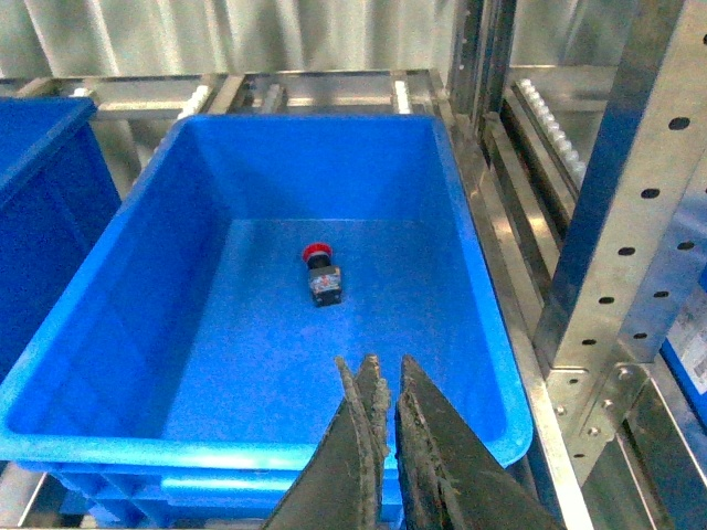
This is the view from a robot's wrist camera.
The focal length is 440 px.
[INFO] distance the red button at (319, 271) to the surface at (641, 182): 370 mm.
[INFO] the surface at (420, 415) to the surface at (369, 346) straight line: 438 mm.
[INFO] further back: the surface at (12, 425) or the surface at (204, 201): The surface at (204, 201).
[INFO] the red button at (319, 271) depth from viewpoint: 564 mm.
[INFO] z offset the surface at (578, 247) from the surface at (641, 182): 69 mm.
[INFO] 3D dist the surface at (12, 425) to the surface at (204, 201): 397 mm.
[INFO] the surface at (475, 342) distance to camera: 347 mm.
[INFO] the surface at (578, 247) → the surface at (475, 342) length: 111 mm.
